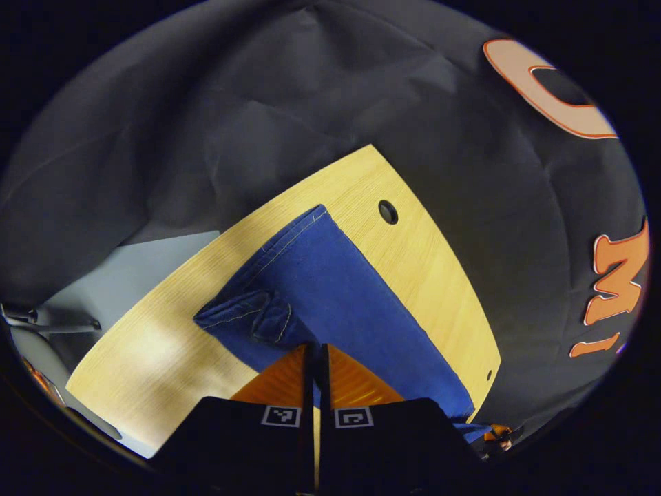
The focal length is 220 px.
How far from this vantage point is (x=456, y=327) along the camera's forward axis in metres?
0.471

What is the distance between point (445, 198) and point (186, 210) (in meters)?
0.871

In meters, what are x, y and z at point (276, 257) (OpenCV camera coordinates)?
(-0.066, 0.013, 0.264)

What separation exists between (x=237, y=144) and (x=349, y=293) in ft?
1.716

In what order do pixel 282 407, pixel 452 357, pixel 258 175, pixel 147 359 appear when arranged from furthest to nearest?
pixel 258 175, pixel 452 357, pixel 147 359, pixel 282 407

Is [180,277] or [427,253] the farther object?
[427,253]

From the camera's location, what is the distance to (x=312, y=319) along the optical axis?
0.267 metres

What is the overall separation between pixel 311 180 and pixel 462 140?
315 millimetres

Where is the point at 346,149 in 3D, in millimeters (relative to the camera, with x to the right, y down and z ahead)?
(45, -293, 523)

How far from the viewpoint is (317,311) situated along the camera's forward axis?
0.273m

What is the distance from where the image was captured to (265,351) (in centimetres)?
21.4

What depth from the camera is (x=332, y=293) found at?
29.4 cm

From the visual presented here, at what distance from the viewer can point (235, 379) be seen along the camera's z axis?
0.186 metres

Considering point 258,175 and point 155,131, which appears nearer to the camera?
point 155,131

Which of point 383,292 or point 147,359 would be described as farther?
point 383,292

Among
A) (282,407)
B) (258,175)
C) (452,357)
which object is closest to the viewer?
(282,407)

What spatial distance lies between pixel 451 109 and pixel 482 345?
0.786 metres

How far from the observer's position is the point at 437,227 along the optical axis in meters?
0.544

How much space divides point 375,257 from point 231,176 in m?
0.529

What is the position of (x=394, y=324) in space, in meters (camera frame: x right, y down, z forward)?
(0.111, 0.147, 0.344)

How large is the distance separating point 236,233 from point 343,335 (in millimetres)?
209

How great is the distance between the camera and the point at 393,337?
0.335 metres

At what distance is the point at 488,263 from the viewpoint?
473 millimetres
